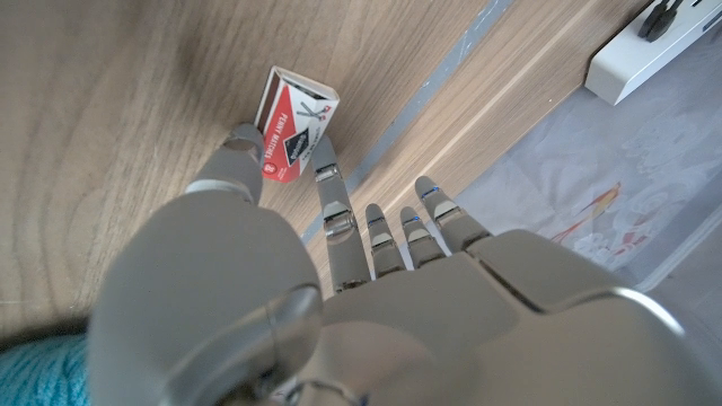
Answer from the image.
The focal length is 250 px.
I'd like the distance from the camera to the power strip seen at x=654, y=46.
roughly 9.9 inches
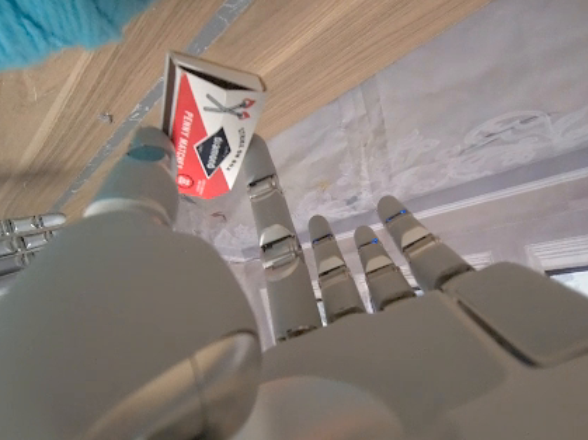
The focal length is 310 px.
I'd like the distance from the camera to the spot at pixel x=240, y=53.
roughly 13.1 inches
